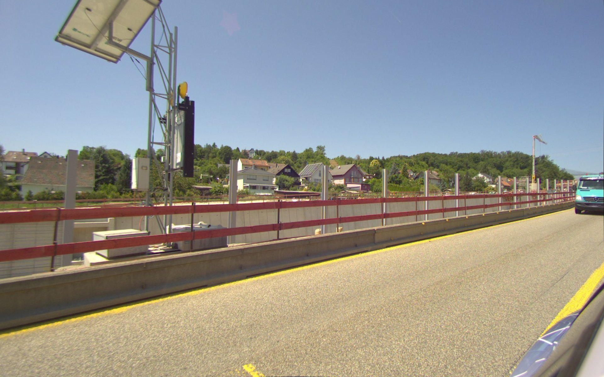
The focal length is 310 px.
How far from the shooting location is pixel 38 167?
54.3m

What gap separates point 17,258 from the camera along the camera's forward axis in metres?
23.4

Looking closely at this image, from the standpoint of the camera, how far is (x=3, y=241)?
23149mm

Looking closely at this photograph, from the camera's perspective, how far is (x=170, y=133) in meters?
7.35

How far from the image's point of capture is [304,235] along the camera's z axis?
42.1 metres

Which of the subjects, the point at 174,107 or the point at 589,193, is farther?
the point at 589,193

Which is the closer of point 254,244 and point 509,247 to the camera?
point 509,247

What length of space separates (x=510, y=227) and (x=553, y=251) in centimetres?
471

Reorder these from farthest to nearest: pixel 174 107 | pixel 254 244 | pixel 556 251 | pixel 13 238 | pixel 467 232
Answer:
pixel 254 244, pixel 13 238, pixel 467 232, pixel 556 251, pixel 174 107

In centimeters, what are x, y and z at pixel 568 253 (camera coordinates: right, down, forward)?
(609, 148, 704)

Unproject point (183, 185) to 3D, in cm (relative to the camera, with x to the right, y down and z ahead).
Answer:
(-2220, 20, 6082)

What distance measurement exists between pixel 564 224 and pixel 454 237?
645 centimetres

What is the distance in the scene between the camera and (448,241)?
8462 mm

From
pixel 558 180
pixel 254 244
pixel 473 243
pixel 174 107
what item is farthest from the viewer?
pixel 558 180

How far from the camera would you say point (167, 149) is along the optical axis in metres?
6.83

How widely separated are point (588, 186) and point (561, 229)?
1075 centimetres

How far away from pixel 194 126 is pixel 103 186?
189ft

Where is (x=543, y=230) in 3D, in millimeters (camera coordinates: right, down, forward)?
(8340, 1495, 10593)

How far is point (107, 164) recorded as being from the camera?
67303 mm

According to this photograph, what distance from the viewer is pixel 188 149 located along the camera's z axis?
632cm

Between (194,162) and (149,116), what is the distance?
1.30 m

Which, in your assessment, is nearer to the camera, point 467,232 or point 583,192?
point 467,232

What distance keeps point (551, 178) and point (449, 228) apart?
46246 millimetres
